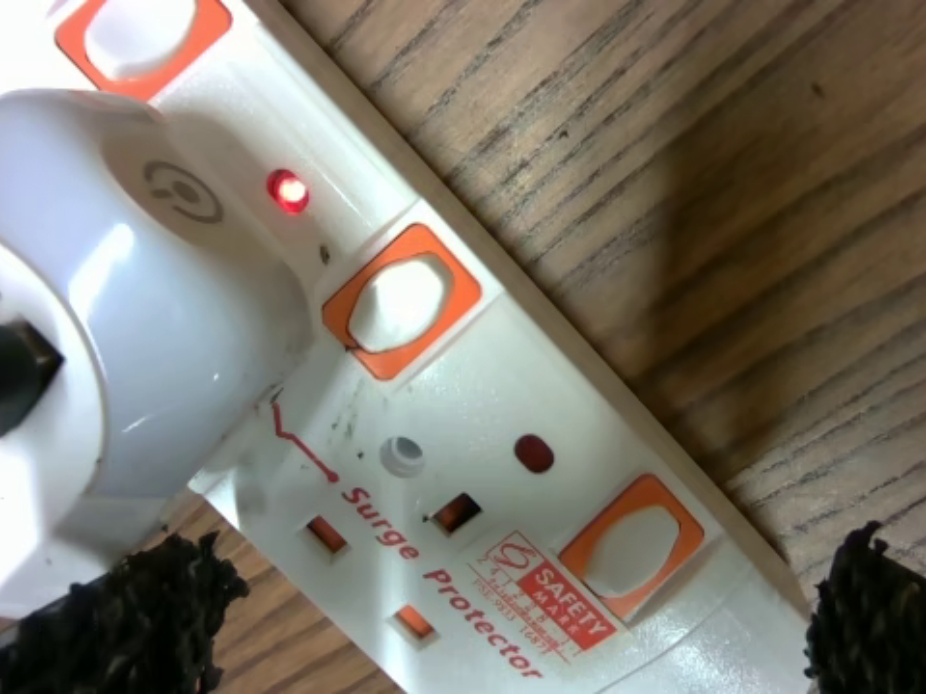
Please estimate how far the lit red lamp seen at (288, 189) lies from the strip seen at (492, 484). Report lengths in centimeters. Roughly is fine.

~6 centimeters

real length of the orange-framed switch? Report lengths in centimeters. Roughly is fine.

~2 centimeters

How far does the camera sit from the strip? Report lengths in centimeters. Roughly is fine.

~10 centimeters

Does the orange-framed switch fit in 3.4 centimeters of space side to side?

Yep

